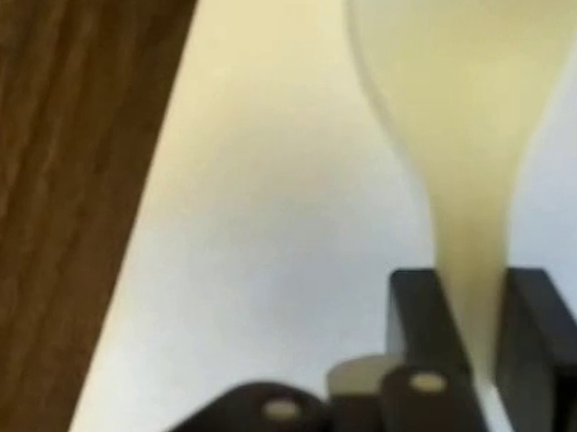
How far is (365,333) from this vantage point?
192 millimetres

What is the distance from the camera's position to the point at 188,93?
0.559ft

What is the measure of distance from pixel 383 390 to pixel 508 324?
43mm

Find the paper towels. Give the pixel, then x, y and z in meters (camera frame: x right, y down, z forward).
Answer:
(287,216), at (0.000, 0.000, 0.178)

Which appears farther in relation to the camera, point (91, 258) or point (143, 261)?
point (91, 258)

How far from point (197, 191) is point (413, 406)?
6.4cm

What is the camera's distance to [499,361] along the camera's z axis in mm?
168

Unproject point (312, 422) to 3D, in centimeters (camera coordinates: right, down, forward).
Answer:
(0.3, 2.4, 11.7)

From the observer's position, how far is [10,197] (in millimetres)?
279

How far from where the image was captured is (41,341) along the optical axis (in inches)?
11.65

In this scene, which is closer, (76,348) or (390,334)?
(390,334)

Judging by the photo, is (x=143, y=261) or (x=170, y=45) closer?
(x=143, y=261)

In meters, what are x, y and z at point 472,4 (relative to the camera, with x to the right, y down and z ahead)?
(0.030, -0.034, 0.168)

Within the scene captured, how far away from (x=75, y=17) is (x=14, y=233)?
62 millimetres

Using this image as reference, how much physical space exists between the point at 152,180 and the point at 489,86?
0.190ft

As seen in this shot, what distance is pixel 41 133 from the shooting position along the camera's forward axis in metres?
0.28

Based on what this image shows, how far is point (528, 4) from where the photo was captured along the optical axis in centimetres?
16.9

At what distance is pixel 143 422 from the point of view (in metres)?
0.18
